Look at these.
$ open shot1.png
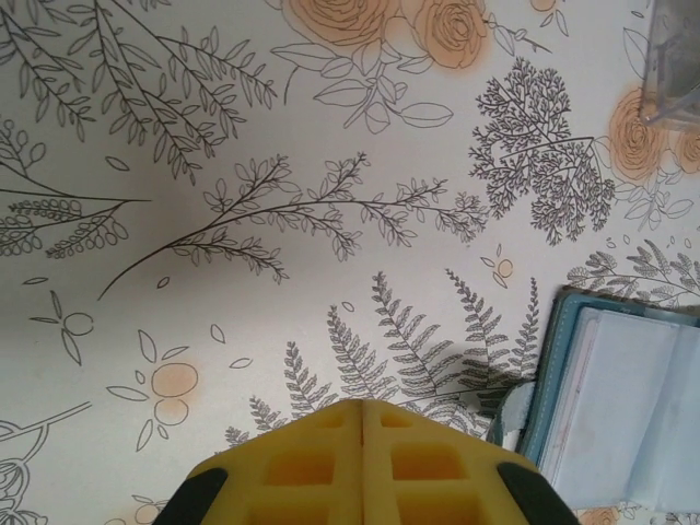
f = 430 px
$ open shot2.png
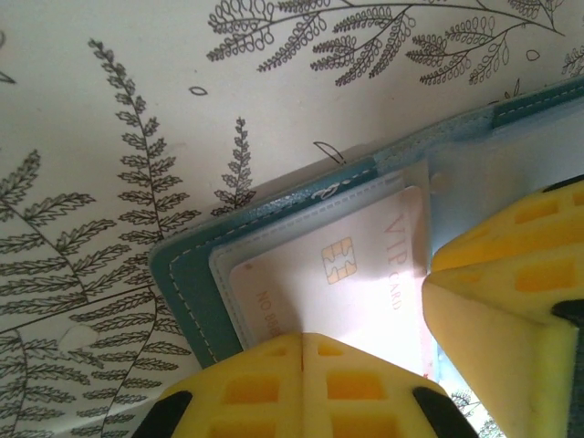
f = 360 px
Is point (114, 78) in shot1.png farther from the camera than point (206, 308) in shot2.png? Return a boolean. True
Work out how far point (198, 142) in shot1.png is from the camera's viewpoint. 0.118 metres
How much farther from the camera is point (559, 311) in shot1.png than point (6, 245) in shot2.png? 0.118 metres
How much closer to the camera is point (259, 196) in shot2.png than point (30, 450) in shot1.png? 0.031 metres
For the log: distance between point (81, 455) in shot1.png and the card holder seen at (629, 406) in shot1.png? 0.227 metres
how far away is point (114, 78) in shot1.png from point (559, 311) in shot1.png 0.179 metres
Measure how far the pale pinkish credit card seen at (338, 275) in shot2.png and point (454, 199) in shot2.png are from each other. 0.039 metres
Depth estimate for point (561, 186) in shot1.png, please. 0.174 metres
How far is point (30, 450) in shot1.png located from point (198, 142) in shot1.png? 0.095 metres
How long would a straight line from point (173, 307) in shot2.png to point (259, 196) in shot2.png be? 0.032 metres
